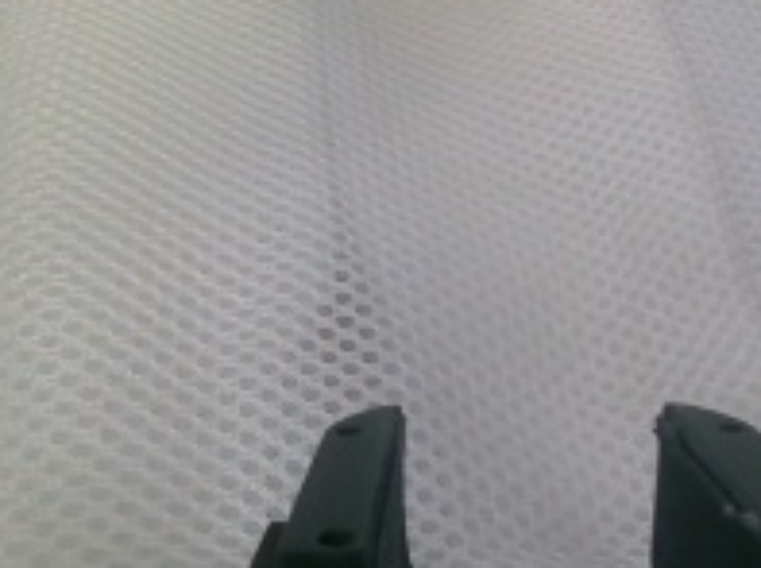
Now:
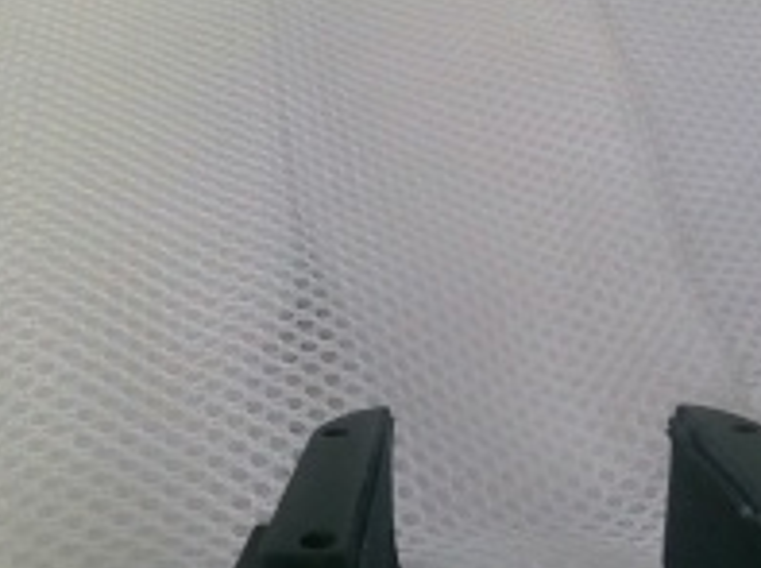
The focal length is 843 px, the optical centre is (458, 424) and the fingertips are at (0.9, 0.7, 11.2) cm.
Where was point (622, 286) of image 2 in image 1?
[676, 294]
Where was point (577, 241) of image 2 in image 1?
[629, 244]
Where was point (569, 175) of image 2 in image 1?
[621, 175]
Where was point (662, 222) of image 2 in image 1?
[719, 227]
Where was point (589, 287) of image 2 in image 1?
[640, 294]
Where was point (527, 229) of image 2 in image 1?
[576, 230]
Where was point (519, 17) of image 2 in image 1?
[576, 9]
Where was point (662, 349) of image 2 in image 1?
[719, 364]
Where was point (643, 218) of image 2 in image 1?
[699, 222]
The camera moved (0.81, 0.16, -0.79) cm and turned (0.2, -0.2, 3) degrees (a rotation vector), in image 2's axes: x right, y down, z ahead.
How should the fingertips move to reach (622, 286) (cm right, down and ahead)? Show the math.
Same point in image 1: (676, 294)
Lens distortion: small
With the camera's turn undone = (676, 294) rotated by (-0.2, 0.2, -3) degrees = (672, 286)
Parallax in x = 672 - 622 = 50 px
Pixels from centre = 672 - 458 = 214 px
Depth = (focal length * move right - pixels from centre * move ahead) / parallax = (843 * 0.81 - 214 * (-0.79)) / 50 = (682.83 - (-169.06)) / 50 = 851.89 / 50 = 17.0 cm
Right of the camera = (x - centre x) * depth / focal length = (622 - 458) * 17.0 / 843 = 3.3 cm
Down from the camera = (y - centre y) * depth / focal length = (286 - 424) * 17.0 / 843 = -2.8 cm
From the fingertips = (right, down, depth) - fingertips = (3.3, -2.8, 17.0) - (0.9, 0.7, 11.2) = (2.4, -3.5, 5.8) cm
If I closed now, would that point be between the fingertips? no
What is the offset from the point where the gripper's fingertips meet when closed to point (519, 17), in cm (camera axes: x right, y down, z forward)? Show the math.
Same point in image 1: (576, 9)
Lens distortion: small
With the camera's turn undone = (576, 9) rotated by (-0.2, 0.2, -3) degrees = (557, 7)
Parallax in x = 557 - 519 = 38 px
Pixels from centre = 557 - 458 = 99 px
Depth = (focal length * move right - pixels from centre * move ahead) / parallax = (843 * 0.81 - 99 * (-0.79)) / 38 = (682.83 - (-78.21)) / 38 = 761.04 / 38 = 20.0 cm
Right of the camera = (x - centre x) * depth / focal length = (519 - 458) * 20.0 / 843 = 1.4 cm
Down from the camera = (y - centre y) * depth / focal length = (17 - 424) * 20.0 / 843 = -9.7 cm
From the fingertips = (right, down, depth) - fingertips = (1.4, -9.7, 20.0) - (0.9, 0.7, 11.2) = (0.5, -10.4, 8.8) cm
If I closed now, would that point be between the fingertips? no
